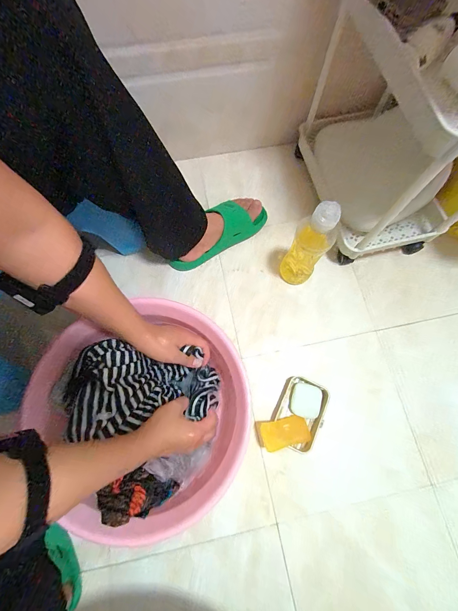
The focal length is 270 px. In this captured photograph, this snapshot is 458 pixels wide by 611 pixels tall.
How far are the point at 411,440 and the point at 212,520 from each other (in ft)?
1.345

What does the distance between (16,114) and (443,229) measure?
732 mm

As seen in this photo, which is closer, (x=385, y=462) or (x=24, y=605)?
(x=24, y=605)

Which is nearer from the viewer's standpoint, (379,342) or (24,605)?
(24,605)

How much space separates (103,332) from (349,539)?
566 mm

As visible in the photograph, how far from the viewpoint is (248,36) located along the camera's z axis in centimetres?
48.6

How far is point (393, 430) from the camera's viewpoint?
1.817 ft

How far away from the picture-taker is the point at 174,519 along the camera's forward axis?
395 millimetres

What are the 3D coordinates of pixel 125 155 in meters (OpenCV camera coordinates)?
(-0.150, -0.216, 0.397)

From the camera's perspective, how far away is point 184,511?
0.401 metres

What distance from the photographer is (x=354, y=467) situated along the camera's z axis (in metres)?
0.542

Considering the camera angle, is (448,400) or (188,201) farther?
(448,400)

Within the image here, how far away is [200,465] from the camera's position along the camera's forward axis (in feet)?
1.610

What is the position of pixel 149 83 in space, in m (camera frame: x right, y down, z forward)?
(-0.159, -0.447, 0.552)

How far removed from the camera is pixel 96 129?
1.199 feet

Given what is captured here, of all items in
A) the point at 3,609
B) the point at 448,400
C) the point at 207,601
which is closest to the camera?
the point at 3,609

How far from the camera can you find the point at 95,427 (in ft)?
1.320

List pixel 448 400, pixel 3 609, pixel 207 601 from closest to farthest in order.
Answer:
pixel 3 609 → pixel 207 601 → pixel 448 400

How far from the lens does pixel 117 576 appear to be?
47.5 cm

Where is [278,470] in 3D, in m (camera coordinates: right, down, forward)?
(0.093, 0.309, 0.516)

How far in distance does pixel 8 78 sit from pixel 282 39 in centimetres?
44.4

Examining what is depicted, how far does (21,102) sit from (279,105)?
512 millimetres

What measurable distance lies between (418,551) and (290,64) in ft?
2.989
